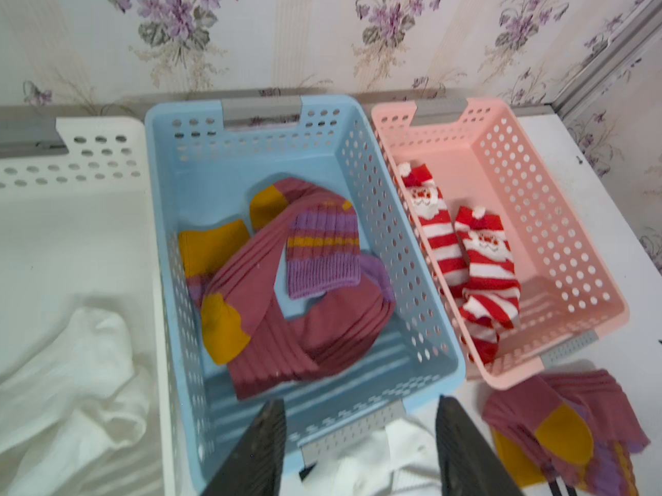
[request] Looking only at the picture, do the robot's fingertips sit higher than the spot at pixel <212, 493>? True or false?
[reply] true
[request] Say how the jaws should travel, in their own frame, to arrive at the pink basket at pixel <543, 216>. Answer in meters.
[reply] 0.232 m right, 0.107 m down, 0.335 m forward
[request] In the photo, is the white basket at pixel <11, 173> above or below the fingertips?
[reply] above
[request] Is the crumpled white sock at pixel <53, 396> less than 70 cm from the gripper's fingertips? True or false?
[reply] true
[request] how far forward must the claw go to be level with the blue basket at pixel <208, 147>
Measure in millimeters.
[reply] approximately 294 mm
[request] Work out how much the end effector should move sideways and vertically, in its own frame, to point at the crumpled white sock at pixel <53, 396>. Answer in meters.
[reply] 0.217 m left, 0.124 m down
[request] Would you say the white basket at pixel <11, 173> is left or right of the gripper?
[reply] left
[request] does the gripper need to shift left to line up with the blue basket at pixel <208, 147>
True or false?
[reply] true
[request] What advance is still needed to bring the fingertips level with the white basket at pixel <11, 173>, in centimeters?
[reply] approximately 22.0 cm
